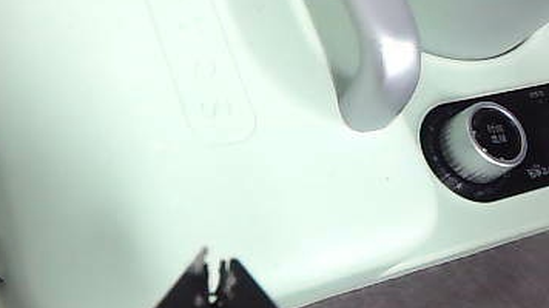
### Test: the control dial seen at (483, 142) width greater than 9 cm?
no

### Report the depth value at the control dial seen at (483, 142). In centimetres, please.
31.3 cm

